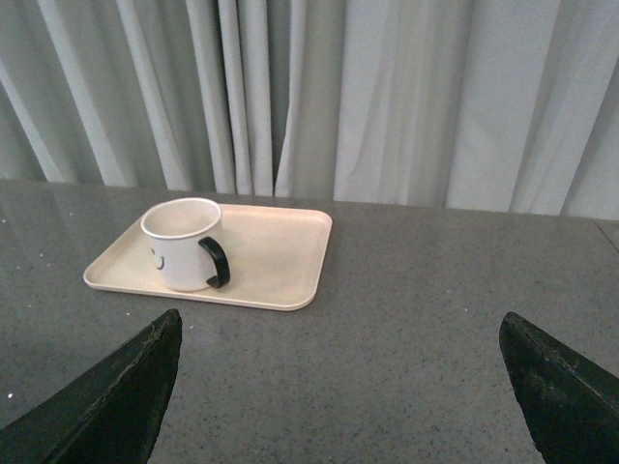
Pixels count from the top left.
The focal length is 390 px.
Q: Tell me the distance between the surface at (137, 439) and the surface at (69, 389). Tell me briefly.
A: Approximately 1.9 centimetres.
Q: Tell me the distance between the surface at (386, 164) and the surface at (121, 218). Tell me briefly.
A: Approximately 44.8 centimetres.
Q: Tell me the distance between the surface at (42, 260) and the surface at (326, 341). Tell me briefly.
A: Approximately 43.0 centimetres.
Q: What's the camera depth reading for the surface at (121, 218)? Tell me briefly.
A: 64.3 centimetres from the camera.
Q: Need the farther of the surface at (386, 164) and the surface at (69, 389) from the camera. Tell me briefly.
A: The surface at (386, 164) is farther.
